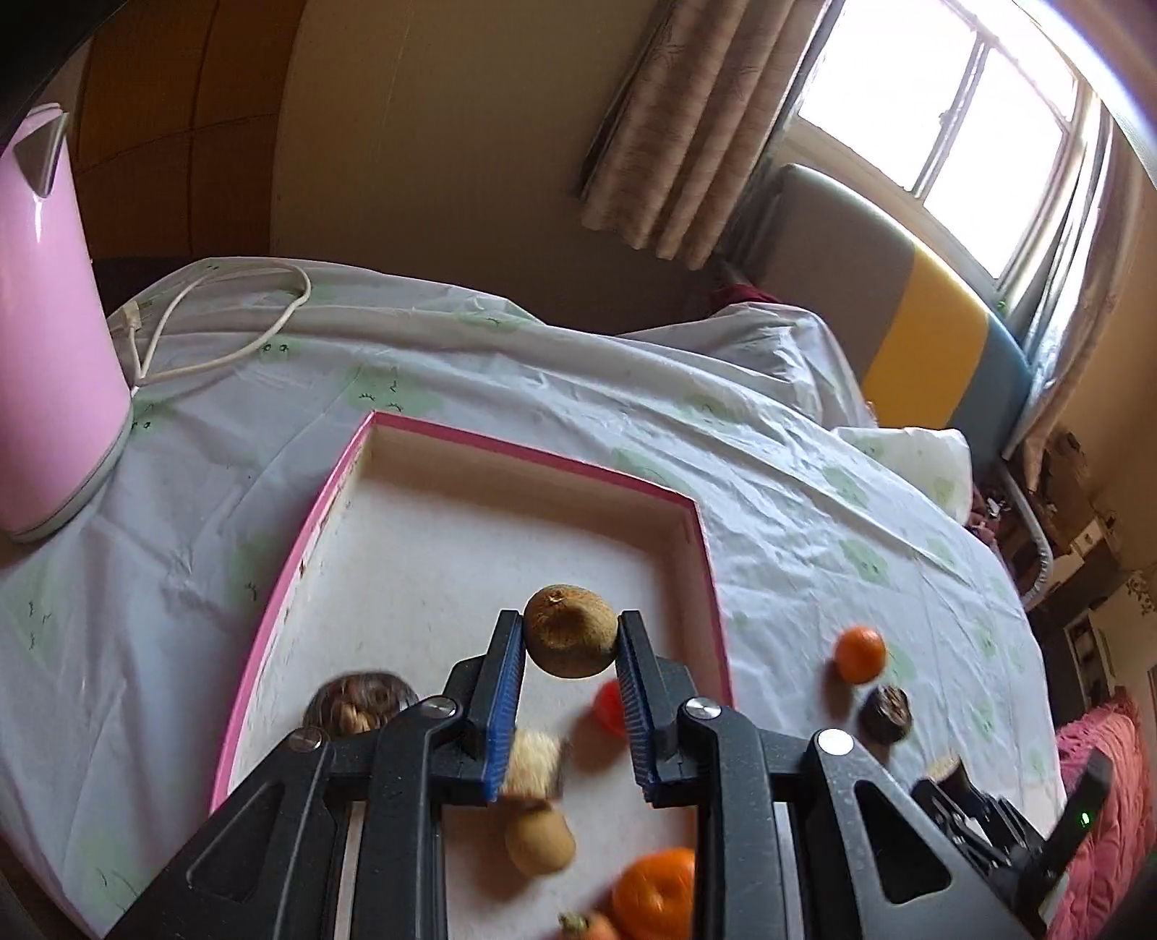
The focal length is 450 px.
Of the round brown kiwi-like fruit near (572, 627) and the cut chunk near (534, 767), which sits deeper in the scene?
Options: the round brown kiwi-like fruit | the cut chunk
the cut chunk

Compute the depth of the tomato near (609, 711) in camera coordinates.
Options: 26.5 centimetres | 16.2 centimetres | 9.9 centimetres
16.2 centimetres

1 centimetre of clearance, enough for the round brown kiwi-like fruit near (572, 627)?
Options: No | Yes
No

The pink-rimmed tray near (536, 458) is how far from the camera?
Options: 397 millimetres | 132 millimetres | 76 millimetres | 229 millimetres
229 millimetres

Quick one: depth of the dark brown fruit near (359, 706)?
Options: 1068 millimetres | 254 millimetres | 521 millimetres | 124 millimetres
124 millimetres

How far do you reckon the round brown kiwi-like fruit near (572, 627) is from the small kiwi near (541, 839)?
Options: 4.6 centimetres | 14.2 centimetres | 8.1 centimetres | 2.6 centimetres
8.1 centimetres

